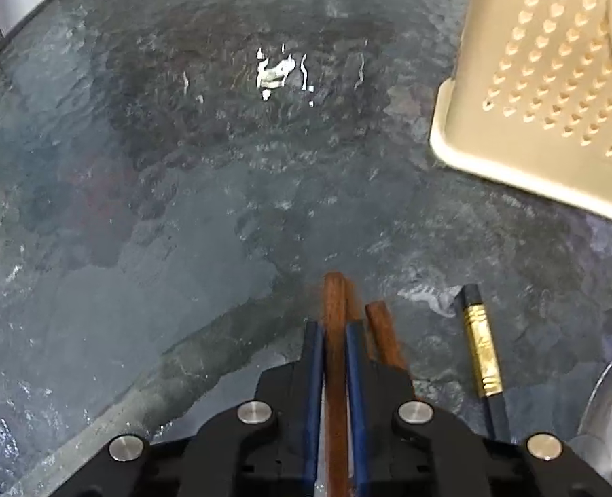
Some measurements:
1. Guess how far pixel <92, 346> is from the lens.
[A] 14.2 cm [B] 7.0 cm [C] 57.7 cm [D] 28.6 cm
A
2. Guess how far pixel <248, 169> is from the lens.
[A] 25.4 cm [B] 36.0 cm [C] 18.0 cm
C
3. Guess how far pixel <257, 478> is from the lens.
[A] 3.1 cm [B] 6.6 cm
B
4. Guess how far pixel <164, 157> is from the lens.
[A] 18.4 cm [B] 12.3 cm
A
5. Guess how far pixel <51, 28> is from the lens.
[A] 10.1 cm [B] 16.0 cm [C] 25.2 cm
C
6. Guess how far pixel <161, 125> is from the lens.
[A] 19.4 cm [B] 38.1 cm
A
